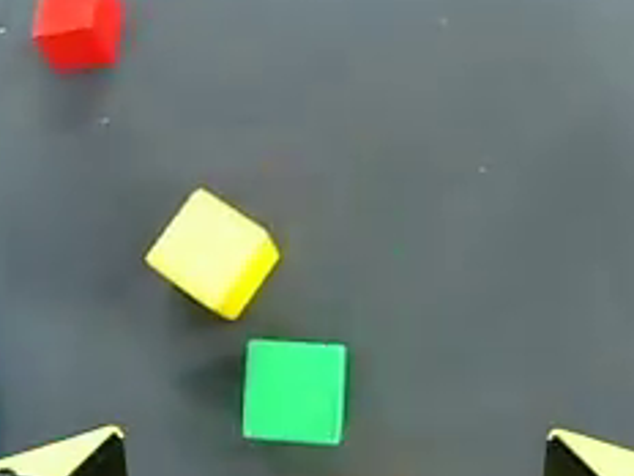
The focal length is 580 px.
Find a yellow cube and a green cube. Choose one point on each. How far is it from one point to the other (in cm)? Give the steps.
Yellow cube: pixel (217, 255), depth ≈ 18.1 cm
Green cube: pixel (296, 381), depth ≈ 17.0 cm
Offset across the image ≈ 4.6 cm
Depth offset = 18.1 - 17.0 = 1.1 cm
Total distance = √(offset across the image² + depth offset²) = √(4.6² + 1.1²) = 4.7 cm
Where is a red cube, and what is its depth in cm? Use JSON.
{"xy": [77, 23], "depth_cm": 21.3}
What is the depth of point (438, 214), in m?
0.214
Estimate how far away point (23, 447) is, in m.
0.194
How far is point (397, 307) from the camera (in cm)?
20.4
